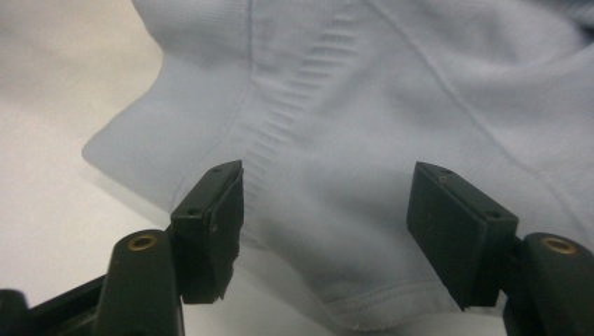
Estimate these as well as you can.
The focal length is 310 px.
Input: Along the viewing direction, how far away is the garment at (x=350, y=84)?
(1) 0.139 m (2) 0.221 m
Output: (1) 0.139 m
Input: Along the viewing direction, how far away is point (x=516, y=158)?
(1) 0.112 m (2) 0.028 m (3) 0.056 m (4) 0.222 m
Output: (1) 0.112 m
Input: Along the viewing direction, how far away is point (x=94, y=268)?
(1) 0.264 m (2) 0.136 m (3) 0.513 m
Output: (2) 0.136 m
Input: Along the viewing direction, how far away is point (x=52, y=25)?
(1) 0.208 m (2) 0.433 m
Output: (1) 0.208 m
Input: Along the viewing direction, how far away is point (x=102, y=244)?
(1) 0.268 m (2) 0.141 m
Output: (2) 0.141 m
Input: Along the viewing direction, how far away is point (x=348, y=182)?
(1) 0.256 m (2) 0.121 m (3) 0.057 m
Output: (2) 0.121 m
